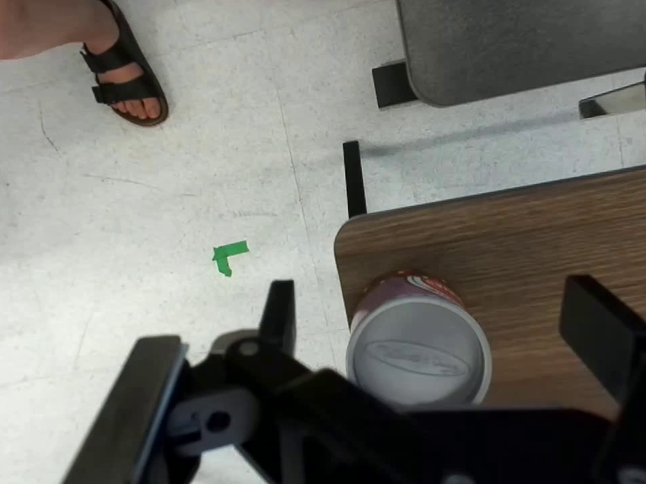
In this image, is pixel x=587, y=384 over 10 centimeters away from the camera?
[A] Yes [B] No
A
closer to camera: pixel x=437, y=328 or pixel x=46, y=191?
[A] pixel x=46, y=191 [B] pixel x=437, y=328
B
Depth of pixel x=57, y=463 minus depth of pixel x=223, y=23?
[A] 25 centimeters [B] 51 centimeters [C] 102 centimeters [D] 204 centimeters
A
please estimate depth for pixel x=454, y=133
[A] 90 centimeters [B] 48 centimeters
A
From this vantage point, how far off is pixel x=291, y=265?
[A] 100 centimeters [B] 48 centimeters
A
